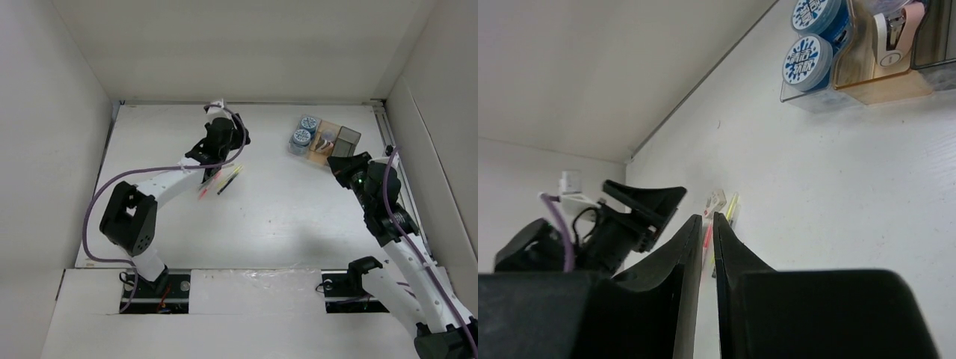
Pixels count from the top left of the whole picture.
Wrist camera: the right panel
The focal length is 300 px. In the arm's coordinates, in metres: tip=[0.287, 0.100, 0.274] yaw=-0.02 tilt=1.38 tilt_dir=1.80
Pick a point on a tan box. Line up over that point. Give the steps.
Tan box: at (885, 84)
Going straight down, the gripper lands at: (918, 255)
Error right in the picture ≈ 0.032 m (measured in the arm's xy plane; from this camera angle, the point appears left of the landing spot)
Error up in the picture ≈ 0.160 m
Picture right, in the arm's axes = (cos(yaw), sin(yaw)) = (cos(-0.02), sin(-0.02)) = (1.000, -0.020)
Picture up, in the arm's axes = (-sin(yaw), cos(yaw)) = (0.020, 1.000)
Move = error right × picture right + error up × picture up = 0.032 × (1.000, -0.020) + 0.160 × (0.020, 1.000) = (0.035, 0.159) m
New position = tip + move = (0.287, 0.100) + (0.035, 0.159) = (0.322, 0.259) m
Length of the move = √(0.035² + 0.159²) = 0.163 m
Lined up to begin with (within 0.02 m)? 0.163 ≥ 0.02, so no
